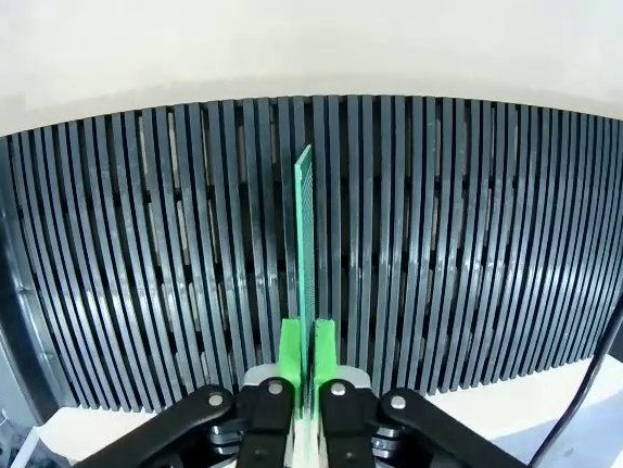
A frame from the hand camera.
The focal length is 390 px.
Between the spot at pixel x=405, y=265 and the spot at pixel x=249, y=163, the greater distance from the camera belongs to the spot at pixel x=405, y=265.
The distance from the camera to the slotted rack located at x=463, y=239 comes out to 7.8 inches.
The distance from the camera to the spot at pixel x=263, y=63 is 7.2 inches.
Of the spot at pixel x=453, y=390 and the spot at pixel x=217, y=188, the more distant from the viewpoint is the spot at pixel x=453, y=390.
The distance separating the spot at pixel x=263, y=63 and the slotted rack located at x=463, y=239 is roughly 5.5 inches.
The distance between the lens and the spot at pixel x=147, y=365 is 7.9 inches.
